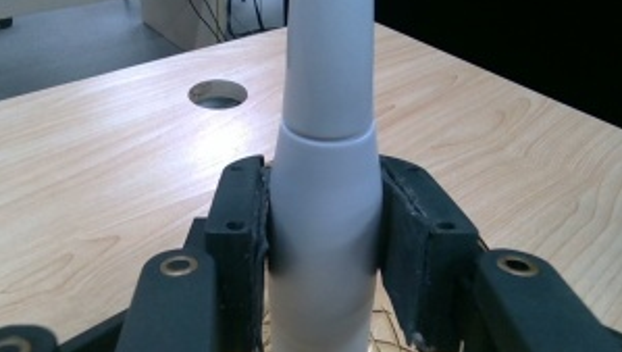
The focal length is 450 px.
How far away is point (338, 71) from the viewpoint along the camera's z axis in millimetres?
78

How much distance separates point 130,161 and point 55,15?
1926mm

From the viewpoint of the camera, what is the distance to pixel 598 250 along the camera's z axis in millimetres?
280

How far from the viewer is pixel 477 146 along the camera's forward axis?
0.35m

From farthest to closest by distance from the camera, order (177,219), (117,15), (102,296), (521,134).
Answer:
(117,15) → (521,134) → (177,219) → (102,296)

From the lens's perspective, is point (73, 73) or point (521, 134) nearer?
point (521, 134)

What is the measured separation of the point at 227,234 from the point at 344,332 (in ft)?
0.13

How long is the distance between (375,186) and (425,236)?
0.056ft

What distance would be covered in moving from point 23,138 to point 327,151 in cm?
29.9

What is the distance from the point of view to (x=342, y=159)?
0.08 meters

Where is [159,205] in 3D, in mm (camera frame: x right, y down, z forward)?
(-92, 18, 267)

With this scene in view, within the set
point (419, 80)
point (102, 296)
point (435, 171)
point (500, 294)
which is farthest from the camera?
point (419, 80)

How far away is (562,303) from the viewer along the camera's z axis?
2.51 inches

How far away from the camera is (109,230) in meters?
0.25

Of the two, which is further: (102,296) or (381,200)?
(102,296)

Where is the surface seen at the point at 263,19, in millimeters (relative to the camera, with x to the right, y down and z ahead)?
(-181, -586, 1676)

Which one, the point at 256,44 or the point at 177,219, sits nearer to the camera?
the point at 177,219

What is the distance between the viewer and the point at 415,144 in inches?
13.63

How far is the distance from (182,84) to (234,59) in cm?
6.8

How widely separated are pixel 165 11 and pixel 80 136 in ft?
5.13

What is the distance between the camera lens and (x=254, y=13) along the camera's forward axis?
5.516ft

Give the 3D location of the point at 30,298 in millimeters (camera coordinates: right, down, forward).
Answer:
(-136, 60, 208)

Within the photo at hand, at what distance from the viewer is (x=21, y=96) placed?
338 millimetres
